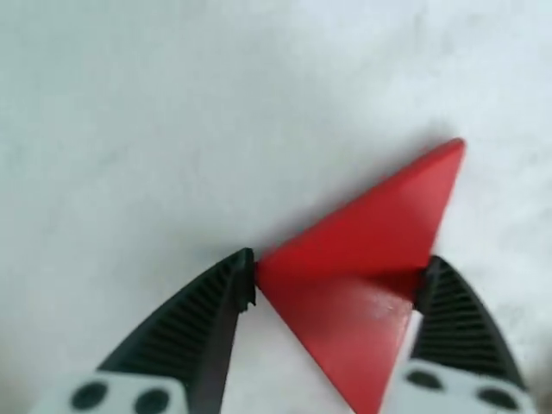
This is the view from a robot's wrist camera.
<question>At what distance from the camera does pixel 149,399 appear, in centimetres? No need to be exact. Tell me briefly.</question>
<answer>Relative to the camera, pixel 149,399 sits at a depth of 7 centimetres.</answer>
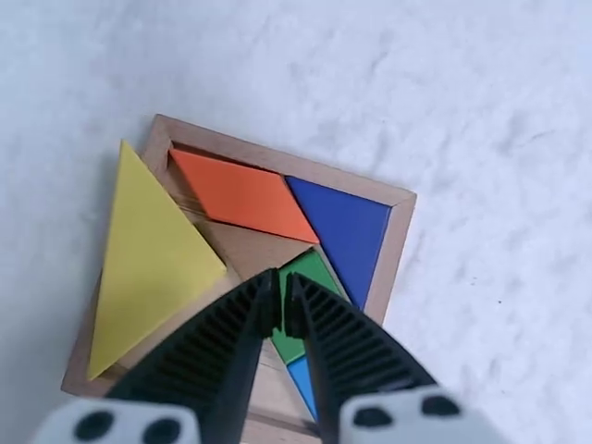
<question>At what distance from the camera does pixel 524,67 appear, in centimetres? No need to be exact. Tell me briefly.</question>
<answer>Relative to the camera, pixel 524,67 sits at a depth of 20 centimetres.</answer>
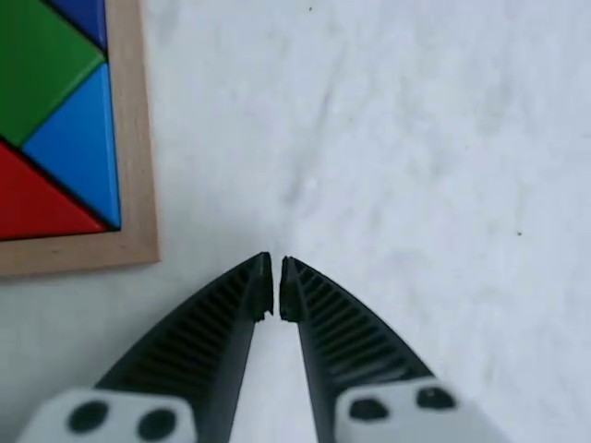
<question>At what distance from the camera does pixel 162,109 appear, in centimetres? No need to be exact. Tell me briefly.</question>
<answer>Relative to the camera, pixel 162,109 sits at a depth of 14 centimetres.</answer>
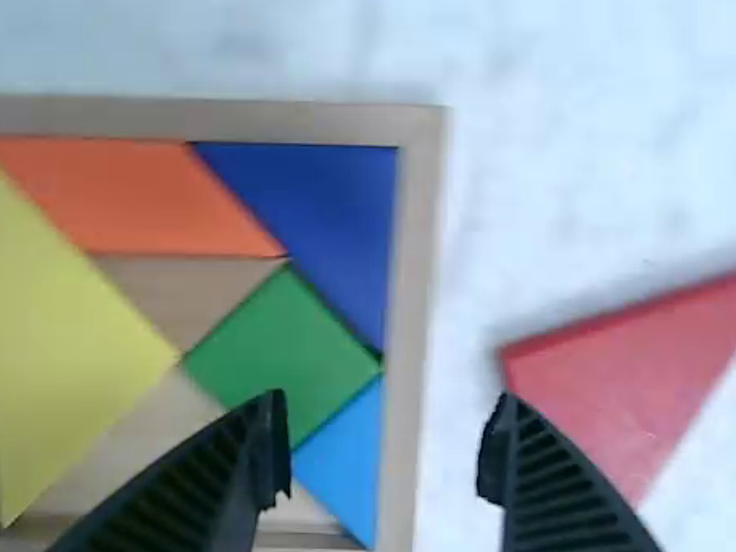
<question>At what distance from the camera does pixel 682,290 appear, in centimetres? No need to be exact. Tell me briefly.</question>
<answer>Relative to the camera, pixel 682,290 sits at a depth of 18 centimetres.</answer>
